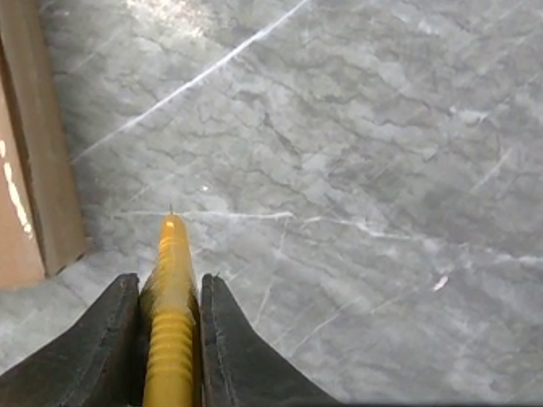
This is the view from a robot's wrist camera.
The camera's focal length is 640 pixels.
Q1. From this vantage point, how far off is the surface at (233, 320), in inches? Roughly is fine.
A1. roughly 4 in

Q2. Of the surface at (252, 318) and the surface at (222, 404), which has the smaller depth?
A2. the surface at (222, 404)

Q3. I want to know how far the surface at (324, 386) is from the camera. Report lengths in inches. Roughly is fine.
A3. roughly 13 in

Q4. Give me the range from the camera to the surface at (438, 44). Report lengths in inches. Roughly is fine.
A4. roughly 13 in

Q5. What is the direct line distance between the surface at (317, 346) and the surface at (356, 385), in inches? Roughly is fine.
A5. roughly 1 in

Q6. Need depth of the surface at (317, 346) from the camera. Report lengths in inches. Roughly is fine.
A6. roughly 13 in

Q7. How far back from the lens is the surface at (356, 385), in inches? Roughly is fine.
A7. roughly 13 in

